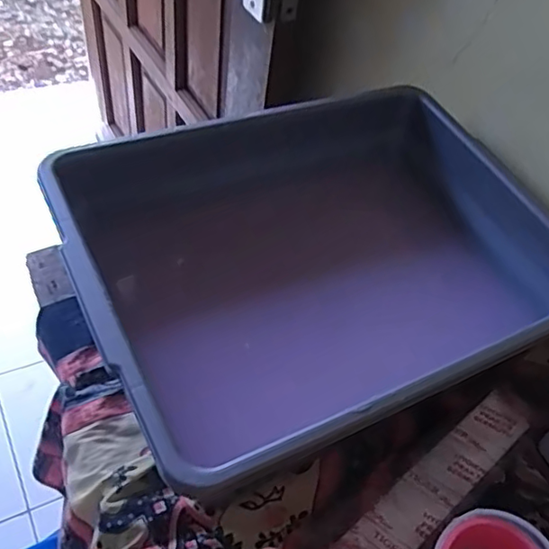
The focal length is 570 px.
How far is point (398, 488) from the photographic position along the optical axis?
0.434 meters

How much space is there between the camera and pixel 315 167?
0.588 m

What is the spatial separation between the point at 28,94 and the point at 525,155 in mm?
2164

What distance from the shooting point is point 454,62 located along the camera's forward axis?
586 mm

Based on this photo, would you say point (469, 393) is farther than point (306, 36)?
No

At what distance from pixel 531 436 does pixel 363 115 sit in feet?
1.115

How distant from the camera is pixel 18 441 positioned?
1.120 m

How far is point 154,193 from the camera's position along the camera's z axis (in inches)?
20.65

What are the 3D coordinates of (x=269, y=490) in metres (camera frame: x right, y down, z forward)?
(-0.004, 0.166, 0.429)

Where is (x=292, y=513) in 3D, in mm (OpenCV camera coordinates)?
(14, 182, 424)

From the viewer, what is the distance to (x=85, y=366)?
48.6 cm

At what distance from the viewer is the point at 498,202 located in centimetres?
54.0

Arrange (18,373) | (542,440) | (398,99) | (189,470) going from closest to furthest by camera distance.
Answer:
(189,470)
(542,440)
(398,99)
(18,373)

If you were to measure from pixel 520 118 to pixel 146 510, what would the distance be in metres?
0.470

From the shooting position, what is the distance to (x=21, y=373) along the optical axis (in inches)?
47.06

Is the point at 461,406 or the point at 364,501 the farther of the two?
the point at 461,406

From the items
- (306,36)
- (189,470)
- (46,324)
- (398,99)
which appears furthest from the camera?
(306,36)

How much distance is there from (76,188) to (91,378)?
15.6 centimetres

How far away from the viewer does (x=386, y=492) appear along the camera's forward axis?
0.434 meters

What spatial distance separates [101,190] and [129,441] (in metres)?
0.209

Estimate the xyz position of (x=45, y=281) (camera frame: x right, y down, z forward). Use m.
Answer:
(-0.208, 0.007, 0.540)

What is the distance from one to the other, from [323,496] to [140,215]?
292 mm

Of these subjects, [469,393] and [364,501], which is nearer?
[364,501]
